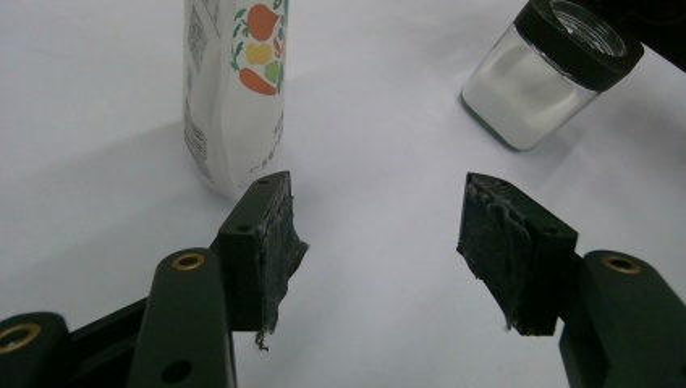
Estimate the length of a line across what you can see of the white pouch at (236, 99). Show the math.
Real size: about 4.2 cm
Opposite edges: (185, 99), (283, 99)
Apparent size = 283 - 185 = 98 px
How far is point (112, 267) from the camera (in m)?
0.142
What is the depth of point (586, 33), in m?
0.236
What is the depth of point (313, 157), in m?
0.203
